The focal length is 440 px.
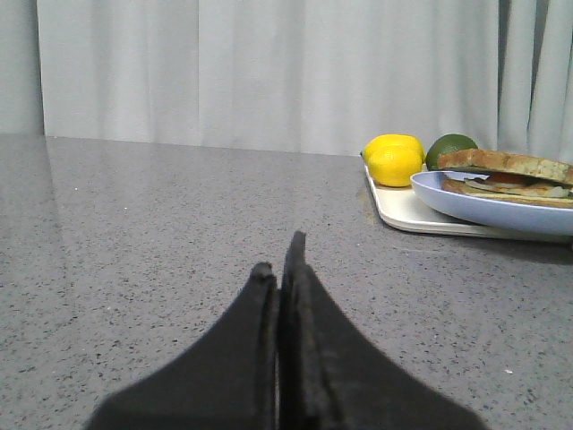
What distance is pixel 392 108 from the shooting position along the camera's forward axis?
76.4 centimetres

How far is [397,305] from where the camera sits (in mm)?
317

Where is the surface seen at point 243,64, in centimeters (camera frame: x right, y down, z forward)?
(-7.5, -22.2, 75.2)

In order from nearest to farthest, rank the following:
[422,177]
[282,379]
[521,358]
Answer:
[282,379]
[521,358]
[422,177]

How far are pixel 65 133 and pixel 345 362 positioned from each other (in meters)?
0.87

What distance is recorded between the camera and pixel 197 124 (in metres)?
0.79

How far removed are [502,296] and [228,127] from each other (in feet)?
1.84

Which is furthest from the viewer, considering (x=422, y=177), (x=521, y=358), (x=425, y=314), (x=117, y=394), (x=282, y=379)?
(x=422, y=177)

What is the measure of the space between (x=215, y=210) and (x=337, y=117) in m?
0.36

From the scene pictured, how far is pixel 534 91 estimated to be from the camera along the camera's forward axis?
2.455 feet

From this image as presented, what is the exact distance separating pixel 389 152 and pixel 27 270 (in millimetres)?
430

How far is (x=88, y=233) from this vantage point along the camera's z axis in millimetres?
417

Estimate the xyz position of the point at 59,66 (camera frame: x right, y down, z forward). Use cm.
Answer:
(-40.0, -22.5, 77.8)

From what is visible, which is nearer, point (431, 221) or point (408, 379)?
point (408, 379)

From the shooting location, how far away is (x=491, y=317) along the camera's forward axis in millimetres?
309

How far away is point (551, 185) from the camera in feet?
1.49

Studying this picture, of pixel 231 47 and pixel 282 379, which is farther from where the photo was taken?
pixel 231 47

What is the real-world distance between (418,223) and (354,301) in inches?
6.09

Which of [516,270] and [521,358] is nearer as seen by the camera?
[521,358]

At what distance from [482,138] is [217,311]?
24.72 inches

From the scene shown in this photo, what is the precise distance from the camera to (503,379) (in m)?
0.25

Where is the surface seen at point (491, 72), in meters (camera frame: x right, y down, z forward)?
(0.331, -0.199, 0.718)

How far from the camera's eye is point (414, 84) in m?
0.75
